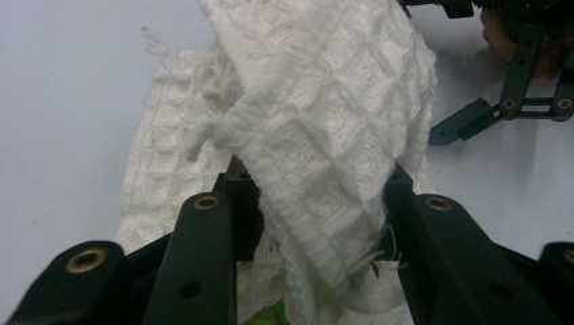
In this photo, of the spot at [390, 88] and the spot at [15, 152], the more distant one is the spot at [15, 152].
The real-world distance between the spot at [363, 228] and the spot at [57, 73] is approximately 25.3cm.
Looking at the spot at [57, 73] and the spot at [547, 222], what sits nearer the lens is the spot at [547, 222].
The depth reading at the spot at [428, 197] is 7.7cm.
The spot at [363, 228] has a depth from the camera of 7.8cm.
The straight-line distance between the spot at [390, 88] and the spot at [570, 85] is 13.6cm.
